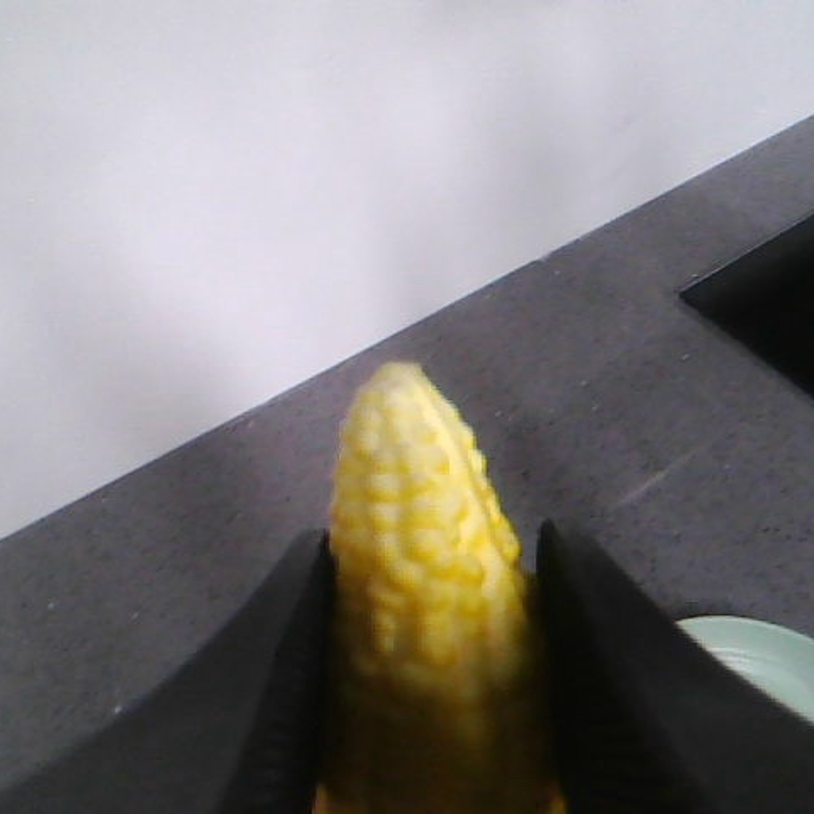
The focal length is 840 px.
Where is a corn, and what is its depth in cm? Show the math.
Position in the image: (438, 724)
Opposite edges: (336, 588), (531, 588)
Size in the image = 531 - 336 = 195 px
True size ~ 2.3 cm
Distance from the camera = focal length * true size / size in the image = 840 * 2.3 / 195 = 9.9 cm
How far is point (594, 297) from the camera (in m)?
0.712
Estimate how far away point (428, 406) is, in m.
0.104
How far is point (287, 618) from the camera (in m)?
0.089
